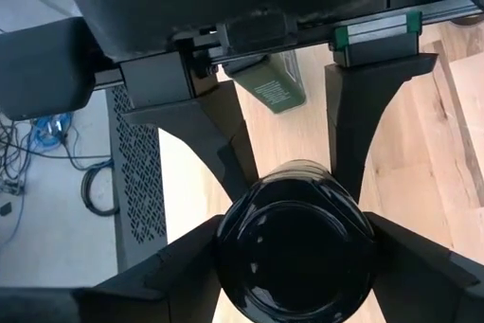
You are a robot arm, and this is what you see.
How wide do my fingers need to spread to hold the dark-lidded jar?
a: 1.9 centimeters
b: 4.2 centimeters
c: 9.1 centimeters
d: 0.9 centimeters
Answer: b
